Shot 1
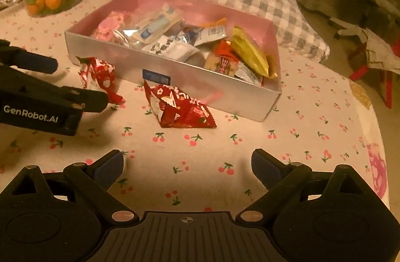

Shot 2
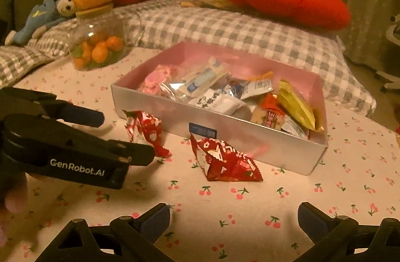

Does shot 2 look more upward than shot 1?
Yes.
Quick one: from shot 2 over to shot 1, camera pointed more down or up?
Down.
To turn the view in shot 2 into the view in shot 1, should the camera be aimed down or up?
Down.
